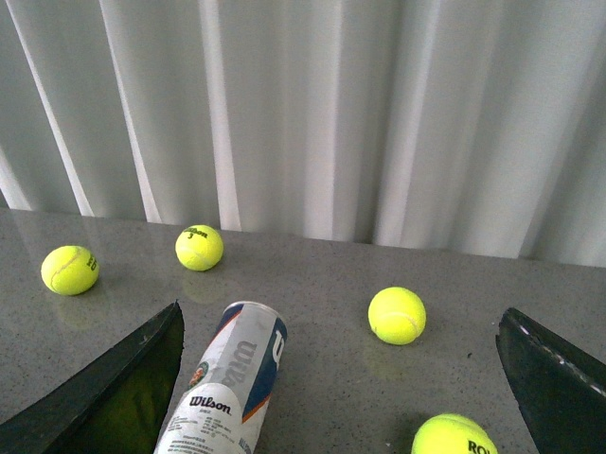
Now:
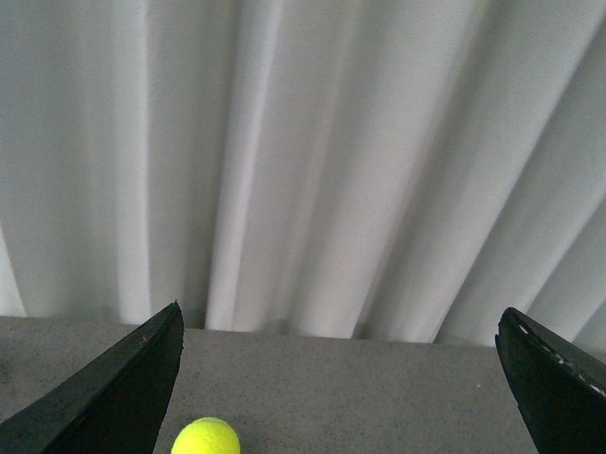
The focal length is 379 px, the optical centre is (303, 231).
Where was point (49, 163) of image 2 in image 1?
[263, 98]
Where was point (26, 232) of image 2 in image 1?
[246, 155]
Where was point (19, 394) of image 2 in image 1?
[248, 274]
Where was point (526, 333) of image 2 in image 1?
on the gripper
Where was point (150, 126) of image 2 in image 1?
[342, 51]
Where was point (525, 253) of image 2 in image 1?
out of view
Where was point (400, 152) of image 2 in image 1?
[577, 48]
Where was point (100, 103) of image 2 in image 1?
[301, 43]
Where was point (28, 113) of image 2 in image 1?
[253, 58]
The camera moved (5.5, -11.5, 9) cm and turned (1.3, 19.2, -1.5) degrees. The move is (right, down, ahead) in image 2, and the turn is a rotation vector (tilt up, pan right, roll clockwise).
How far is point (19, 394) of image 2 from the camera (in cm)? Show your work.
Match in image 1: (248, 274)
Lens distortion: small
Without the rotation = (248, 274) rotated by (-1.3, -19.2, 1.5) degrees = (104, 285)
Disparity in y = 285 - 394 = -109 px
Pixels from centre = 285 - 231 = 54 px
Depth = (focal length × move down - pixels from centre × move ahead) / disparity = (379 × (-11.5) - 54 × 9) / (-109) = (-4358.5 - 486) / (-109) = -4844.5 / (-109) = 44.4 cm
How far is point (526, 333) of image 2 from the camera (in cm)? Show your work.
Match in image 1: it moves with the camera, so can't triangulate
Depth ≈ 8.7 cm
